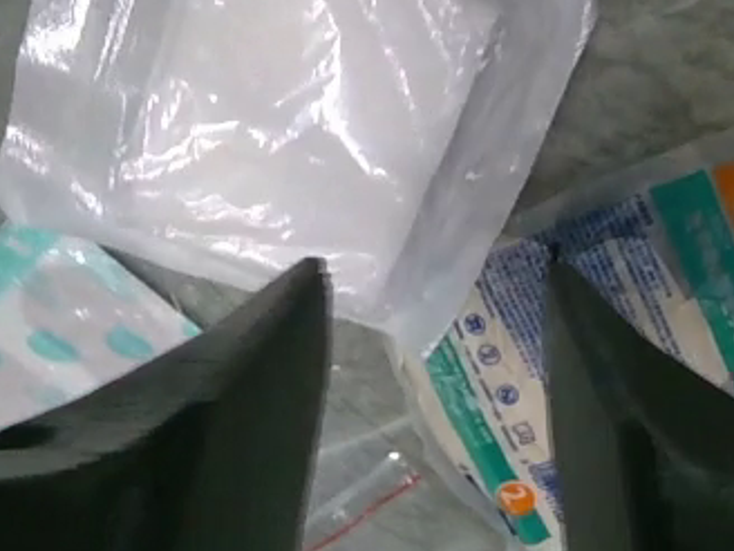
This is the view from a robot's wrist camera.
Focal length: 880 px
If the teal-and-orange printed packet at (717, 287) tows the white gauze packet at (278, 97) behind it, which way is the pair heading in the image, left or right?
Right
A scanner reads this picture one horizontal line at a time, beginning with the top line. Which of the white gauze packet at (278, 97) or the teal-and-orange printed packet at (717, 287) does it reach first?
The white gauze packet
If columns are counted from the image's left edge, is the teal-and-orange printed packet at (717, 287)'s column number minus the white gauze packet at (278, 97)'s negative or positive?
Positive
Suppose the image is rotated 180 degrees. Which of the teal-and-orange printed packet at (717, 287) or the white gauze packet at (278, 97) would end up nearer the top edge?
The teal-and-orange printed packet
